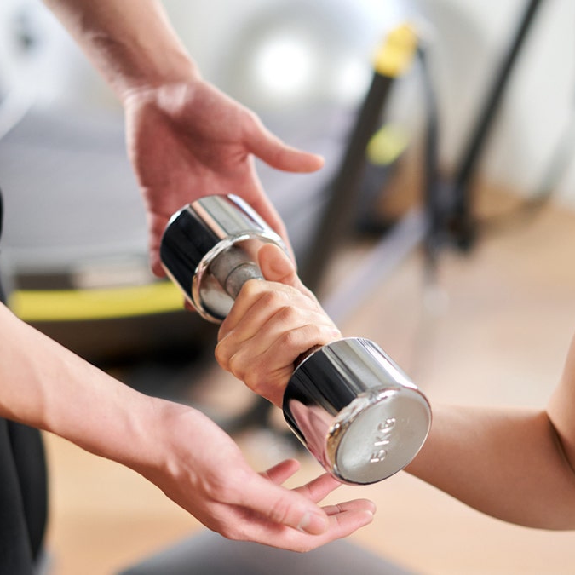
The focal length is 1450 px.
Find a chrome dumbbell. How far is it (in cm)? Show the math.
Position in the image: (324, 377)
Edges: (179, 212), (404, 466)
Size in the image = √((404 - 179)² + (466 - 212)²) = 339 px
Actual size ≈ 18.5 cm
Depth = focal length · actual size / size in the image = 1450 · 18.5 / 339 = 79.1 cm
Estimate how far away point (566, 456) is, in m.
0.974
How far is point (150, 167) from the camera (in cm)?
102.4
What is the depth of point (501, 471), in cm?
96.8
